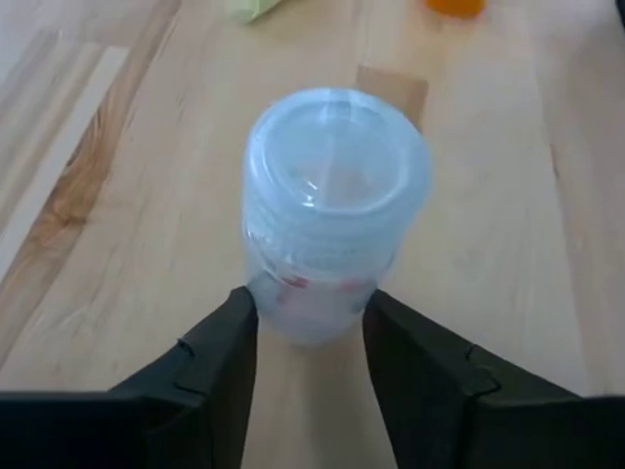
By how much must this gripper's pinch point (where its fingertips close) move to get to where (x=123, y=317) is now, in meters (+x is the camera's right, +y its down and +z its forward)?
(-0.056, 0.004, 0.009)

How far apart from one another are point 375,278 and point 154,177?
0.09m

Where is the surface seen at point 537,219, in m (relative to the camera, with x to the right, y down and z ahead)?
(0.082, -0.005, 0.161)

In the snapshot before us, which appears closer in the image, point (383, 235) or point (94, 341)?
point (383, 235)

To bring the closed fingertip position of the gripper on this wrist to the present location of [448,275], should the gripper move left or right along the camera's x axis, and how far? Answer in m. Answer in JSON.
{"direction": "right", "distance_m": 0.044}

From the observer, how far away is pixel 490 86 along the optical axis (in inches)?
7.55

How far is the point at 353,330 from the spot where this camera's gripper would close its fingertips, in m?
0.02

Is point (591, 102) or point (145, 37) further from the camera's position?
point (591, 102)

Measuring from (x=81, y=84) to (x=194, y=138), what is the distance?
5.2 centimetres

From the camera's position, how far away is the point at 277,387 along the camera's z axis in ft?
0.39

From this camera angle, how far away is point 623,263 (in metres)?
0.16

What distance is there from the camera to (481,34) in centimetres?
20.9

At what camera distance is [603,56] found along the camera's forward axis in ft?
0.71

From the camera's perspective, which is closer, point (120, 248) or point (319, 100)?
point (319, 100)

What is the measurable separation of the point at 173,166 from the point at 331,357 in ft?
0.28

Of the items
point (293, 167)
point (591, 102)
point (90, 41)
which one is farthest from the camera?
point (591, 102)

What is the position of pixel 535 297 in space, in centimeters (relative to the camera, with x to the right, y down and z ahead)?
(7.4, 2.1, 14.5)

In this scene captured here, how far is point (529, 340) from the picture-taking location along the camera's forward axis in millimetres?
137

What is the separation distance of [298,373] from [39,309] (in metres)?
0.08

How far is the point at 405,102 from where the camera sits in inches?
7.03

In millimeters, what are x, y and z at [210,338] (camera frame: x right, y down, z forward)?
(-18, 19, 74)

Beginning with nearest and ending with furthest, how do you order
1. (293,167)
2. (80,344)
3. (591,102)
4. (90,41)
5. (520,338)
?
(293,167), (80,344), (520,338), (90,41), (591,102)

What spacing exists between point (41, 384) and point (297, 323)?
0.07 meters

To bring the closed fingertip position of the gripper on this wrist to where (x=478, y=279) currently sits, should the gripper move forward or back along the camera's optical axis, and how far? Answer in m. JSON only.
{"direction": "forward", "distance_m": 0.035}

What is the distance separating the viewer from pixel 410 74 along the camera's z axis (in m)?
0.19

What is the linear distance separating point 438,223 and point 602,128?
0.10 metres

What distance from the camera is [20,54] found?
15.8 centimetres
